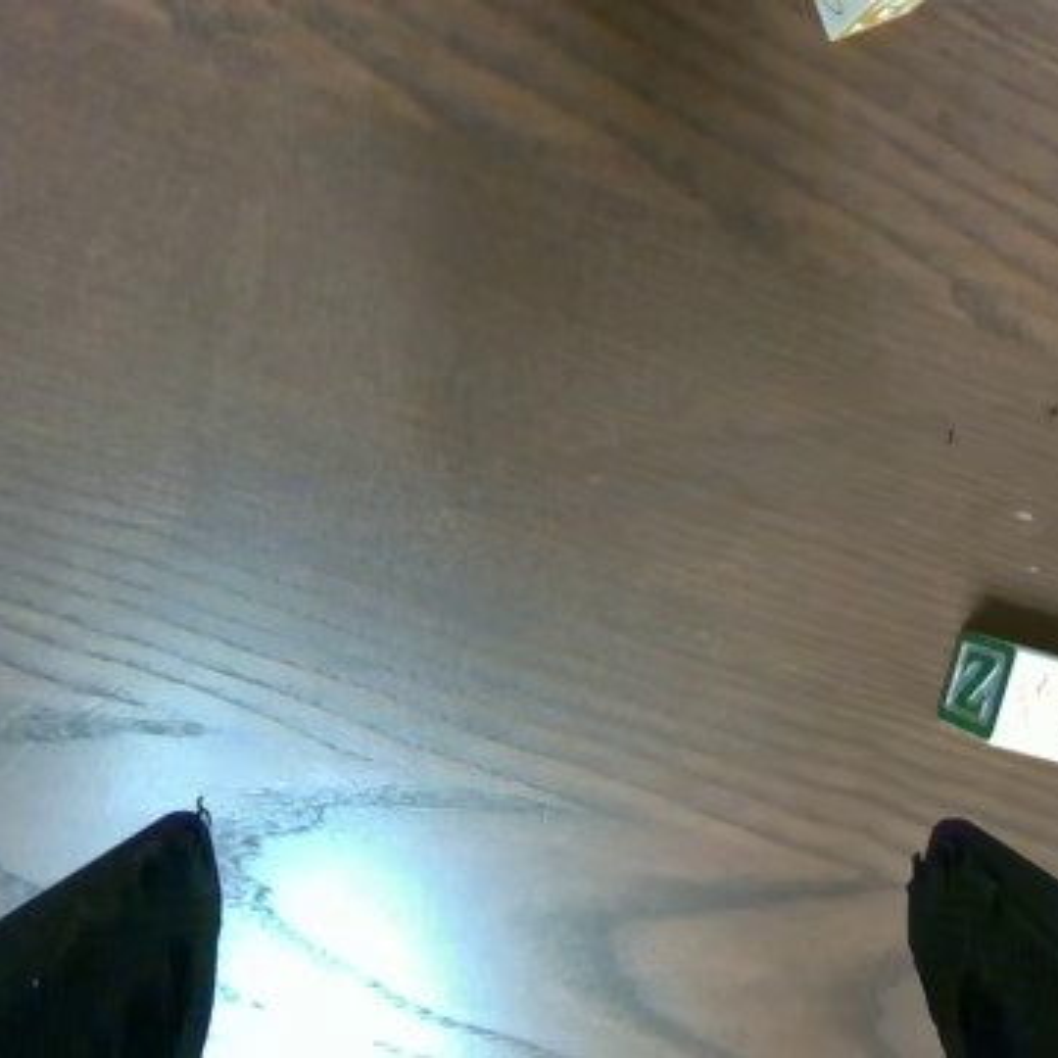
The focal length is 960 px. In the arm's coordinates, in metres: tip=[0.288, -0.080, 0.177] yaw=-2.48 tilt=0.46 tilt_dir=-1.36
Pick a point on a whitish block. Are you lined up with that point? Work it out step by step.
Whitish block: pixel (1053, 709)
Where the gripper would land: (428, 614)
Offset right in the picture ~ 0.181 m
Offset up in the picture ~ -0.026 m
Picture right, in the arm's axes = (cos(yaw), sin(yaw)) = (cos(-2.48), sin(-2.48)) = (-0.789, -0.614)
Picture up, in the arm's axes = (-sin(yaw), cos(yaw)) = (0.614, -0.789)
Move = offset right * picture right + offset up * picture up = 0.181 * (-0.789, -0.614) + (-0.026) * (0.614, -0.789) = (-0.159, -0.091) m
Goal = tip + move = (0.288, -0.080) + (-0.159, -0.091) = (0.129, -0.171) m
Length of the move = sqrt((-0.159)**2 + (-0.091)**2) = 0.183 m
Lined up (within 0.02 m)? 0.183 >= 0.02, so no
